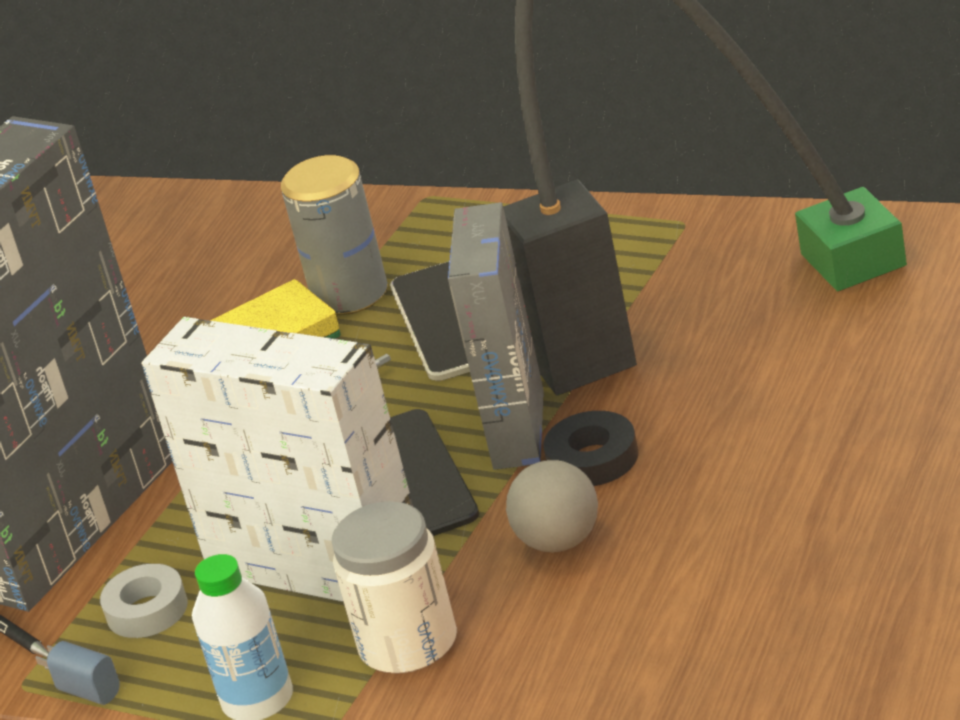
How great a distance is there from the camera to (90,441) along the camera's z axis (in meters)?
2.132

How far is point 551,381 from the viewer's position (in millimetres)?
2193

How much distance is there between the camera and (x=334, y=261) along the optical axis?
231.6 cm

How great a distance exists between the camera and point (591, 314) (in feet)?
7.117

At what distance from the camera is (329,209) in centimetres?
228.8

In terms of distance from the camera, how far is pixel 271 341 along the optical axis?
197.4cm

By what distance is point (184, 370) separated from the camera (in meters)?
1.968

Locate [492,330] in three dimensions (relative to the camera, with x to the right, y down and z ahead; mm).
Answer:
(9, -22, 2060)

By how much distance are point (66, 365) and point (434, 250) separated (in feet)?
1.398

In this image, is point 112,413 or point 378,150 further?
point 378,150

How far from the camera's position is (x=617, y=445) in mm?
2100

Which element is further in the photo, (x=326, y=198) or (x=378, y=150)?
(x=378, y=150)

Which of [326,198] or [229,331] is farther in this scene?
[326,198]

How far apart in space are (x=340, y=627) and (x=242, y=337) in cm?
22.2

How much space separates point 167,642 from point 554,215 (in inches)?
17.18

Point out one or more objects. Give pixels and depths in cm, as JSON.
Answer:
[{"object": "ball", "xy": [552, 506], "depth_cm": 199.8}]

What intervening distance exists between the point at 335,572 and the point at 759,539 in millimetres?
307

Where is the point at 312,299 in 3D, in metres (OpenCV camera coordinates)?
(-0.140, -0.050, 2.332)
